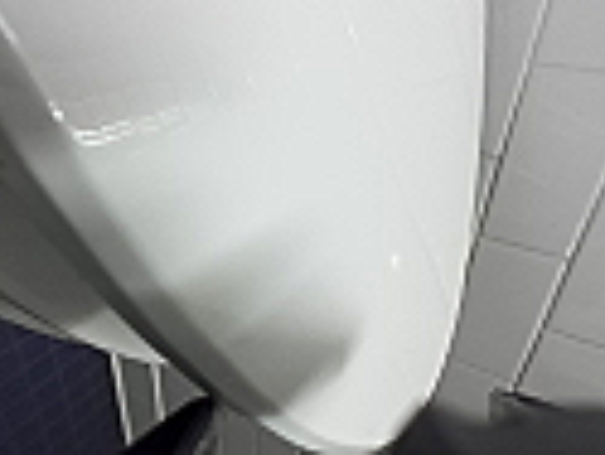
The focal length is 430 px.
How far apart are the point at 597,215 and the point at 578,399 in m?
0.189

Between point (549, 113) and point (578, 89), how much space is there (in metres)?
0.024

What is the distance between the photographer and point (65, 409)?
0.770 meters

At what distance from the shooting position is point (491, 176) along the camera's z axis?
38.4cm

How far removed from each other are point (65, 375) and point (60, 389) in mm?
28

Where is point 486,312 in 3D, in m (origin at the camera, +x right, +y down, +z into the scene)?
(0.181, 0.084, 0.436)

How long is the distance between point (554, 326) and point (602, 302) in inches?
1.79

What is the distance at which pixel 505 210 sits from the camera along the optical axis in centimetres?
38.9

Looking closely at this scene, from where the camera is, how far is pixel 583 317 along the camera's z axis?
39.3 centimetres

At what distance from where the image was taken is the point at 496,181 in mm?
384

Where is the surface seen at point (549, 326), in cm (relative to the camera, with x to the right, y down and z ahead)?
(22.8, 9.2, 41.0)

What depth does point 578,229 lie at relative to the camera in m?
0.369

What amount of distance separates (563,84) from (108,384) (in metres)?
0.901

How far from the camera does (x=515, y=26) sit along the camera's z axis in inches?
13.15

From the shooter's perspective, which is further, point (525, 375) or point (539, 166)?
point (525, 375)

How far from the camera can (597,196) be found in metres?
0.354

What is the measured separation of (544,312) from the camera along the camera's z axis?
405 millimetres

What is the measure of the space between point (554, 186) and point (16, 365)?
76.7cm

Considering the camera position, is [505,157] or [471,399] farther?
[471,399]

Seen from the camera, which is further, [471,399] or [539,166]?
[471,399]

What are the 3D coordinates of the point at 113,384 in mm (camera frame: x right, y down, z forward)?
(-393, 328, 872)
